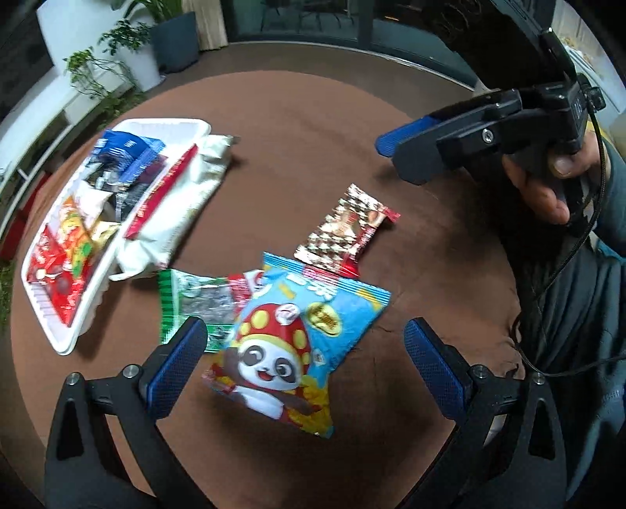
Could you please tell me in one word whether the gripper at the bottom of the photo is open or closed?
Open

Estimate, in the real 3D scene, the distance from point (424, 315) to the brown-and-red candy packet seen at (344, 234). Tell me briefly.
~91 mm

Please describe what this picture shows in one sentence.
A gripper with blue pads reaches over a round brown table holding several colorful snack packets and a white tray of more packets, while a person at the right holds another black device with a blue pad.

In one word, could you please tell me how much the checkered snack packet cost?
Unknown

Need depth of point (299, 403) from the camera. Tell me briefly.
Roughly 127 mm from the viewpoint.

How far into the scene is the green snack packet seen at (195, 297), counting from the camera? Answer in a sentence.
Its depth is about 167 mm.

